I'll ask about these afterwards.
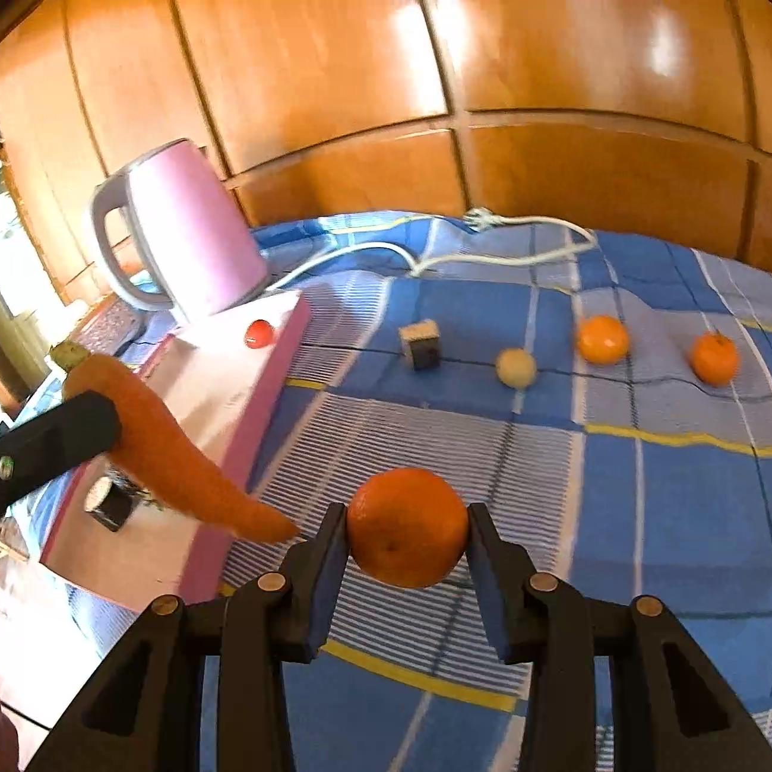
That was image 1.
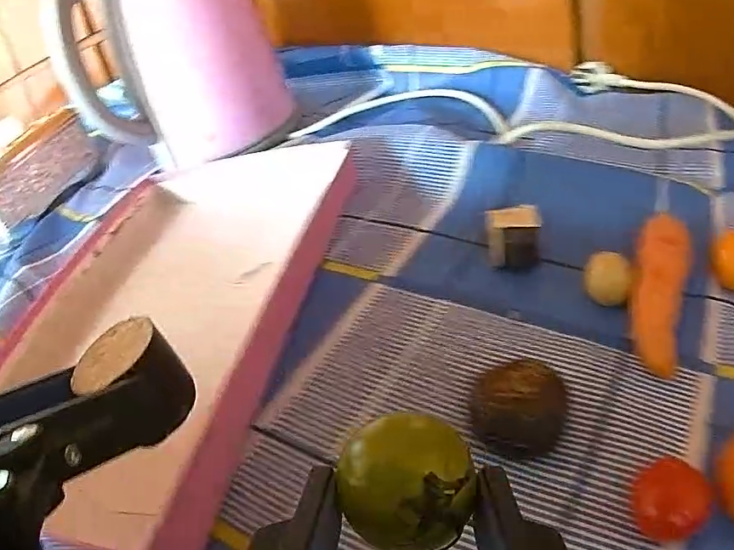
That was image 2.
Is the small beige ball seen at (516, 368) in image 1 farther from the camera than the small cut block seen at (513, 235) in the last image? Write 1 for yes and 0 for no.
0
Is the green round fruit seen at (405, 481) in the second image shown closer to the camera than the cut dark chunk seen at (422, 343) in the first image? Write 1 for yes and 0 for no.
1
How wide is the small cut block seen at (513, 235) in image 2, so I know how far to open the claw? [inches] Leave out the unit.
1.1
